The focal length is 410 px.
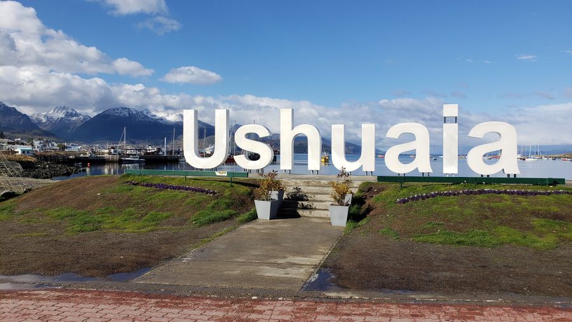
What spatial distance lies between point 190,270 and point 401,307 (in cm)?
471

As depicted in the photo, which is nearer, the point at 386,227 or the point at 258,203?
the point at 386,227

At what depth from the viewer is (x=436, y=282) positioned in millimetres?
8281

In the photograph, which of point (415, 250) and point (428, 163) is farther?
point (428, 163)

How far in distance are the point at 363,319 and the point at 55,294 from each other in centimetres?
555

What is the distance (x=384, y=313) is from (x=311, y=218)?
10.2m

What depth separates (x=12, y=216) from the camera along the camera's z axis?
18078 mm

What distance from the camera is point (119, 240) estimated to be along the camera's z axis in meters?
12.6

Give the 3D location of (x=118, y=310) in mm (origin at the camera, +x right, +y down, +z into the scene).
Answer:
(-2707, 2420, 6672)

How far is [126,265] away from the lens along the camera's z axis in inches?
383

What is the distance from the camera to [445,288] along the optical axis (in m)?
7.91

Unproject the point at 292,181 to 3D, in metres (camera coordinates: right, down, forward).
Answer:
(0.32, 1.00, 19.95)

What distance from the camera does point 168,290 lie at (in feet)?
25.8

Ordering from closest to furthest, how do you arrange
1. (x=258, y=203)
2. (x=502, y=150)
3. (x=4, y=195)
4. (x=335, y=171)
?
1. (x=258, y=203)
2. (x=502, y=150)
3. (x=4, y=195)
4. (x=335, y=171)

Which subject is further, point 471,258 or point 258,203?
point 258,203

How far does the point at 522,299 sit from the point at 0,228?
1678 cm

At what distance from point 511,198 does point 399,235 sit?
209 inches

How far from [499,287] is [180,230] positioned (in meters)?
10.1

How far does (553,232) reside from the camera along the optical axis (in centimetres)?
1197

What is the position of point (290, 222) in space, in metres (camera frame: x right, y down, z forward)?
(0.18, 2.35, 15.84)

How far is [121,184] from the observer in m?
21.9

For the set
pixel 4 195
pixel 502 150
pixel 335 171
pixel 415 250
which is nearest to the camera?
pixel 415 250

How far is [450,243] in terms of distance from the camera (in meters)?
11.8
